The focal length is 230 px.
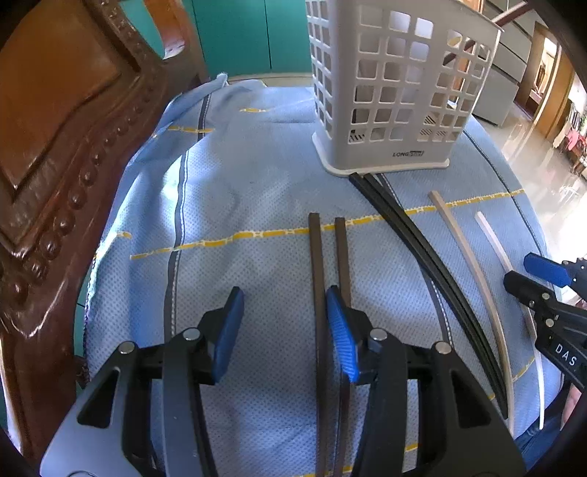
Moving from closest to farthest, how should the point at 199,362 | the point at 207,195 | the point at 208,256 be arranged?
the point at 199,362 < the point at 208,256 < the point at 207,195

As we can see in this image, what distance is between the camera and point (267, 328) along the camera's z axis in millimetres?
116

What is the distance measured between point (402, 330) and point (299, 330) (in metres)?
0.060

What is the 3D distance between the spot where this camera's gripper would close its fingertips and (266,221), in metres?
0.050

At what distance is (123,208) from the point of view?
0.132 metres

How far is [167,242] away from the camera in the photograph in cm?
14.3

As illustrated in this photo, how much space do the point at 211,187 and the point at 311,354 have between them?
0.136 metres

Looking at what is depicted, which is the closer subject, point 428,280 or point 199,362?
point 199,362

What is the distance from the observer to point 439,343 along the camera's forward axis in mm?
62

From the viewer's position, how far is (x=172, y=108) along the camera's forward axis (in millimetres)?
179

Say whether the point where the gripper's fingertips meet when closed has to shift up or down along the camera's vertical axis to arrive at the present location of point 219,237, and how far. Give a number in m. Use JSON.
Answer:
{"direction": "up", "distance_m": 0.034}

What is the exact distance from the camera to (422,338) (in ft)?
0.339

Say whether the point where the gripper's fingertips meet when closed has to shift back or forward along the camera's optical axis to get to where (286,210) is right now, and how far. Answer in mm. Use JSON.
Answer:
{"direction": "forward", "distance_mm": 22}

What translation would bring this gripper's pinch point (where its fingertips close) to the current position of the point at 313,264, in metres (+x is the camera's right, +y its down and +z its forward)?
(0.017, -0.018, 0.001)

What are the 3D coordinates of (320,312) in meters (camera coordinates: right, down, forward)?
(0.020, 0.042, 0.117)

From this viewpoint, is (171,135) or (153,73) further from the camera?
(171,135)

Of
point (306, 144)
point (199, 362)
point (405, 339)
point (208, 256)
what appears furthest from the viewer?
point (306, 144)

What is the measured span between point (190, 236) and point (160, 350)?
0.088 metres

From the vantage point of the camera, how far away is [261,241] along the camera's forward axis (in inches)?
5.55

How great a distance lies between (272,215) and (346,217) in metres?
0.050

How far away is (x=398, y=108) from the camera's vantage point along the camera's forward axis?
0.119m

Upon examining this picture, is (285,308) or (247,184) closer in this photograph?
(285,308)

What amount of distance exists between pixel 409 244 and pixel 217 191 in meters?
0.142

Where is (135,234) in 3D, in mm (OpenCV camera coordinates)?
(-110, -1, 140)

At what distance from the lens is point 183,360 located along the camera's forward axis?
62 mm

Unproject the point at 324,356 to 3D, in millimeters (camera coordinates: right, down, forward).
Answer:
(21, 64, 106)
